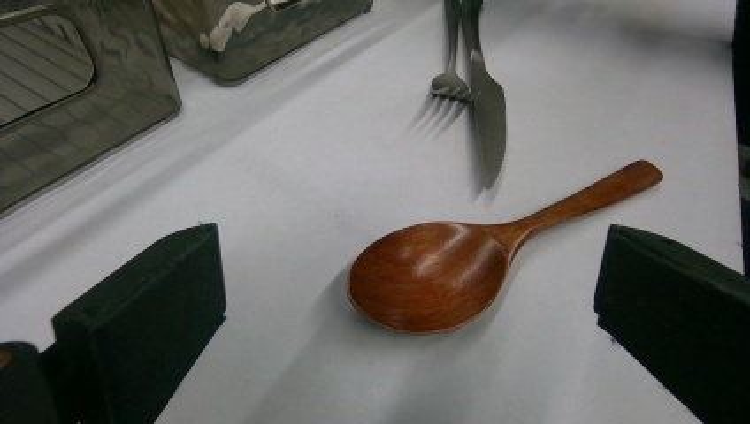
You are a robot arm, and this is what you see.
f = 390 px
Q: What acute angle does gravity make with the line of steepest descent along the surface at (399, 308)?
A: 64°
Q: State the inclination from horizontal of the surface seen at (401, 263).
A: 5°
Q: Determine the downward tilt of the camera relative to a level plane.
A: 51°
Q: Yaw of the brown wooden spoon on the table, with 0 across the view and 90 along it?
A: 28°
